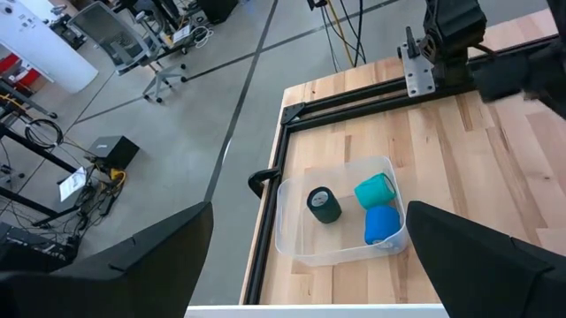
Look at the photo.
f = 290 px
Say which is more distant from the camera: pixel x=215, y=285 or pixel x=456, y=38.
pixel x=215, y=285
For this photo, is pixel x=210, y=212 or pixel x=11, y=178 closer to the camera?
pixel x=210, y=212
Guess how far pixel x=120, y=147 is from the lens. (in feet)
approximately 9.1 feet
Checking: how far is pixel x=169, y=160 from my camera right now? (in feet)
approximately 8.4 feet
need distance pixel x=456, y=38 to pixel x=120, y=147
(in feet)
approximately 9.8 feet
